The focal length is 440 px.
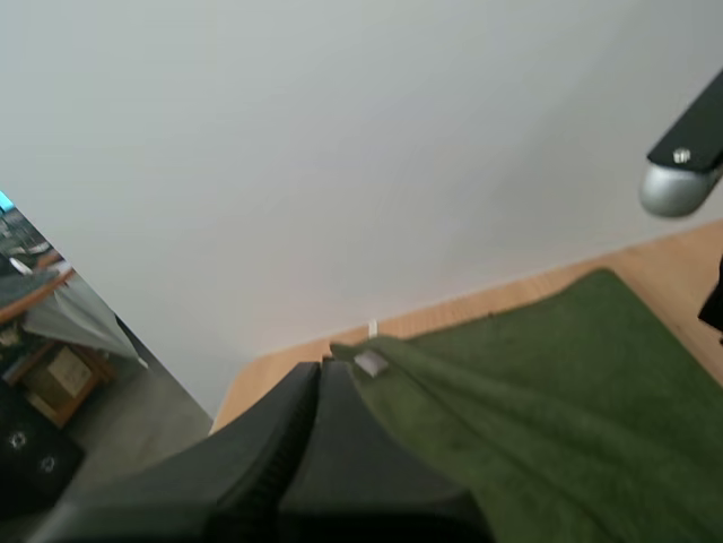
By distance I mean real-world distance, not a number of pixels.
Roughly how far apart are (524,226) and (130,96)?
452mm

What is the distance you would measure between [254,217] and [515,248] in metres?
0.312

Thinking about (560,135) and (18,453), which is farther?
(18,453)

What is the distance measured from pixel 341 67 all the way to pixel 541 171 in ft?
0.783

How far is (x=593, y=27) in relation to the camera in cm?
40.9

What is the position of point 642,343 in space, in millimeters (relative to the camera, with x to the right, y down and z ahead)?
(267, 73, 425)

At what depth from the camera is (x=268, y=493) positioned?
0.064 m

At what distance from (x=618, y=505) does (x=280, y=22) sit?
499mm

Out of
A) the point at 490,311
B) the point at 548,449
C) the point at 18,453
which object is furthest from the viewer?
the point at 18,453

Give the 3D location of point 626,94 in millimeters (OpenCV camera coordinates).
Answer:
(257, -174, 435)

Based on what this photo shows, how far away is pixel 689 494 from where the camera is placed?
0.306m

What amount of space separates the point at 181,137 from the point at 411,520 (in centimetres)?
50.7

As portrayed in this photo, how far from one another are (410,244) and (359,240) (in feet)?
0.201

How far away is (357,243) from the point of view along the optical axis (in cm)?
53.2

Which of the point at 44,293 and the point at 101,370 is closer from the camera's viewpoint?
the point at 44,293

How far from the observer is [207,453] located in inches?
2.67

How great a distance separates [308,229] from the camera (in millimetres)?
525

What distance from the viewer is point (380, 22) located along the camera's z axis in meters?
0.414

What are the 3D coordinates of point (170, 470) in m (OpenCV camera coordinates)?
(-0.029, 0.029, 0.063)

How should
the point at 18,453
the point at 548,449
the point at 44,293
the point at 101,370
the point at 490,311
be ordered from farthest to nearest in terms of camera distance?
1. the point at 101,370
2. the point at 44,293
3. the point at 18,453
4. the point at 490,311
5. the point at 548,449

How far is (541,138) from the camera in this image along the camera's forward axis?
46.0 cm

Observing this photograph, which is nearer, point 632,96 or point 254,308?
point 632,96

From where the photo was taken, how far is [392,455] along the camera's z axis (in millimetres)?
69
